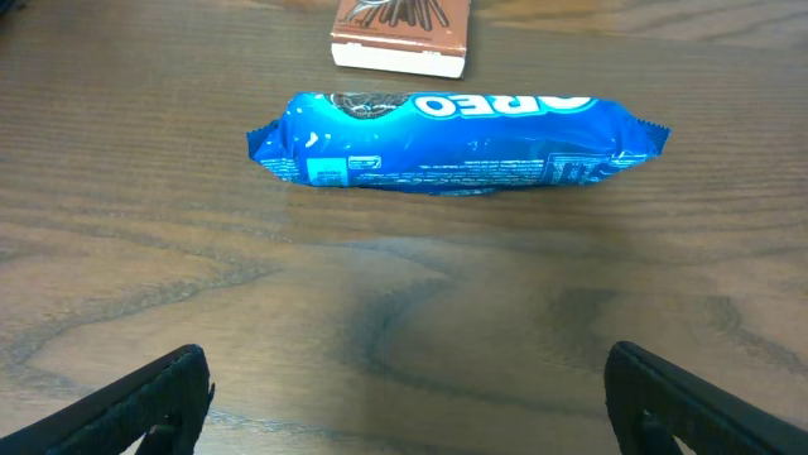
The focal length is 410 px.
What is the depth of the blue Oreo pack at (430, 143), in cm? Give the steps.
Actual span ≈ 17.3 cm
Edge pixels: (247, 137), (660, 151)
Span in pixels = √((660 - 247)² + (151 - 137)²) = 413 px
Depth = focal length × actual span / span in pixels = 410 × 17.3 / 413 = 17.2 cm
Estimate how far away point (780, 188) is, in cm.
22.0
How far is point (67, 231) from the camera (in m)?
0.188
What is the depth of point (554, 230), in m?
0.202
